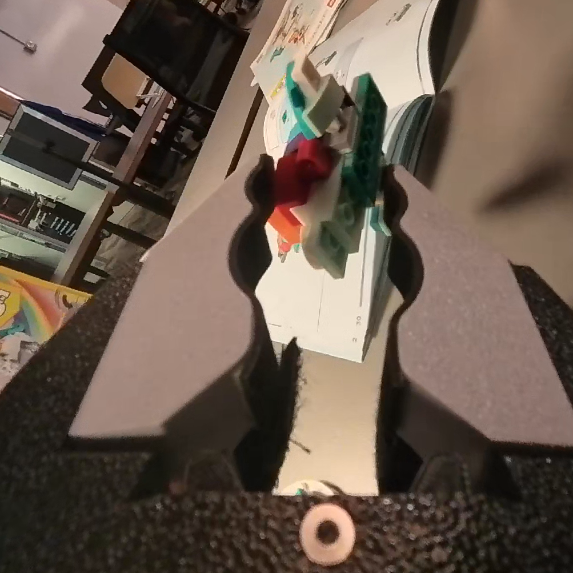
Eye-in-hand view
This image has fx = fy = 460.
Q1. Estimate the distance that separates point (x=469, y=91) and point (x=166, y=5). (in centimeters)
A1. Approximately 216.1 cm.

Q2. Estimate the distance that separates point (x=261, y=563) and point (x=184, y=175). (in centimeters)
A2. Approximately 478.4 cm.

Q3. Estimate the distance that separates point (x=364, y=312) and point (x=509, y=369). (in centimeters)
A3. Approximately 11.5 cm.

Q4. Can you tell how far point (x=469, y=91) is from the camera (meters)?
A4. Roughly 0.184 m from the viewpoint.

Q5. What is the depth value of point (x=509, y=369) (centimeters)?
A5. 7.3 cm, roughly.

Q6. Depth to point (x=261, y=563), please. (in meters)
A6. That's 0.053 m.

